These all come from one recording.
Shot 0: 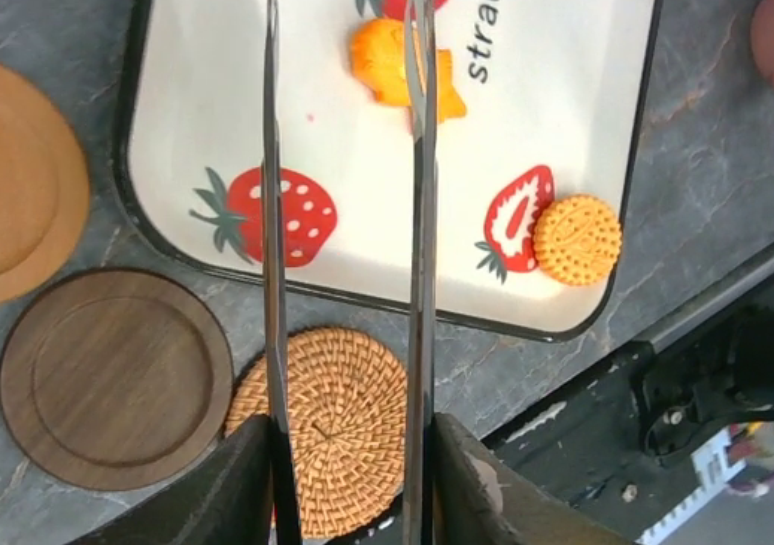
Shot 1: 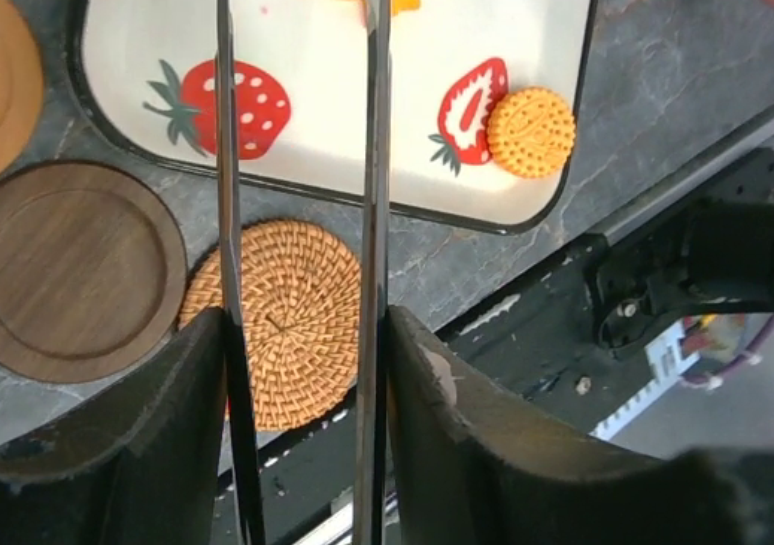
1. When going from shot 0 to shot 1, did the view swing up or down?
down
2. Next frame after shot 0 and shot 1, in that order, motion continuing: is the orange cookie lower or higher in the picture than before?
higher
